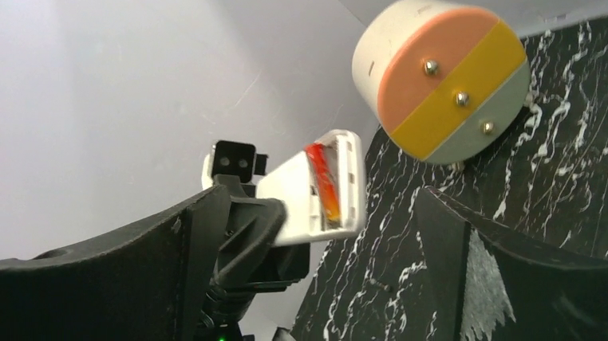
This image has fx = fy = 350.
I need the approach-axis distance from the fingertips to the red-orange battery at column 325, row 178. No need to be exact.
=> approximately 2cm
